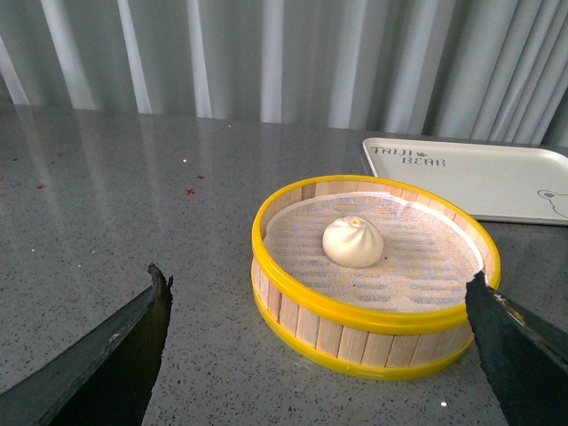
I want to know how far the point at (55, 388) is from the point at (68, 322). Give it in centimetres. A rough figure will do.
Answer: ~28 cm.
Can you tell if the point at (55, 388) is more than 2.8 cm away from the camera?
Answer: Yes.
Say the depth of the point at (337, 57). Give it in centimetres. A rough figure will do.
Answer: ~71 cm.
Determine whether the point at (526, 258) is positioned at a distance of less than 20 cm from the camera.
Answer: No.
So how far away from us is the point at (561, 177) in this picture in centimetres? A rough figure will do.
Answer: ~60 cm.
